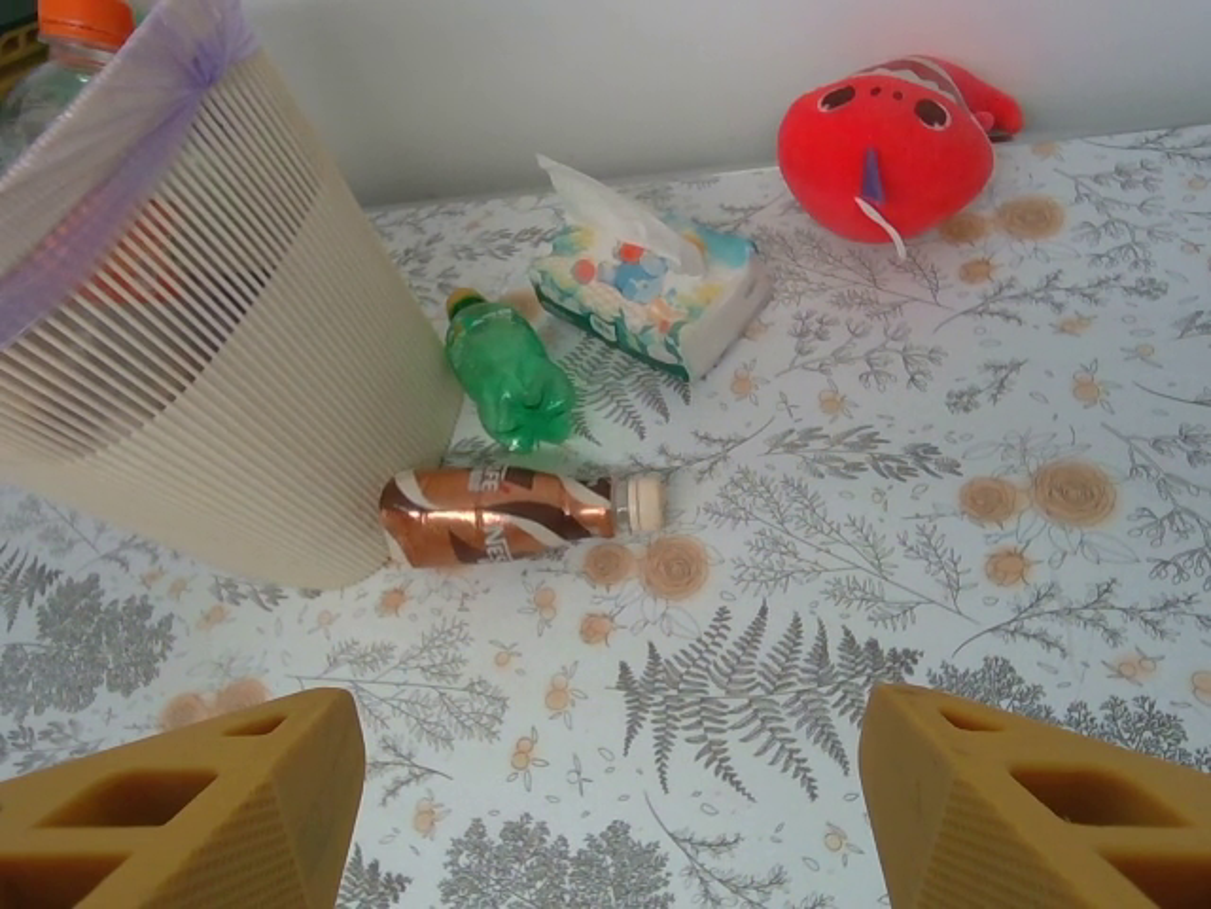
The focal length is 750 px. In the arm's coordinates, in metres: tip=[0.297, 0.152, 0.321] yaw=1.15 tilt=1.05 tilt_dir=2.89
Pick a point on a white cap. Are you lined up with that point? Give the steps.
White cap: pixel (646, 502)
Going straight down, the gripper lands at: (803, 871)
Error right in the picture ≈ -0.060 m
Error up in the picture ≈ 0.186 m
Picture right, in the arm's axes = (cos(yaw), sin(yaw)) = (cos(1.15), sin(1.15)) = (0.408, 0.913)
Picture up, in the arm's axes = (-sin(yaw), cos(yaw)) = (-0.913, 0.408)
Move = error right × picture right + error up × picture up = -0.060 × (0.408, 0.913) + 0.186 × (-0.913, 0.408) = (-0.194, 0.021) m
New position = tip + move = (0.297, 0.152) + (-0.194, 0.021) = (0.103, 0.173) m
Distance to move = √((-0.194)² + 0.021²) = 0.195 m
Lined up (within 0.02 m)? 0.195 ≥ 0.02, so no
